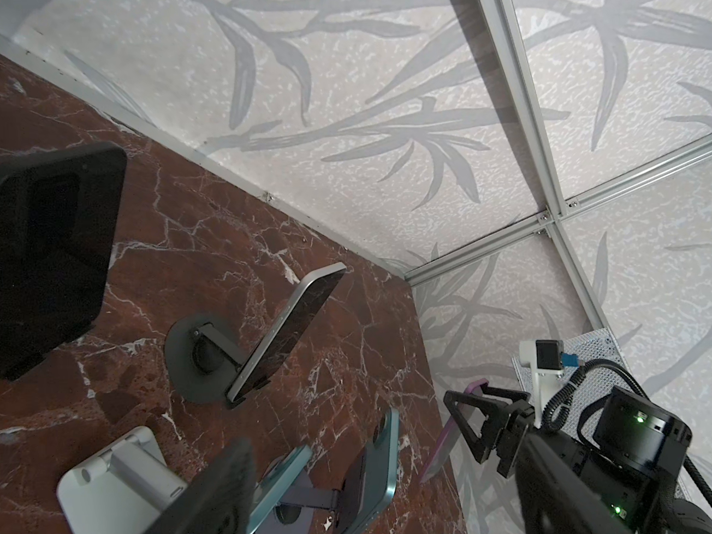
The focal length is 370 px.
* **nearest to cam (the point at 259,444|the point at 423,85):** the point at 259,444
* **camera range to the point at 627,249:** 71 centimetres
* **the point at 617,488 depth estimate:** 35 centimetres
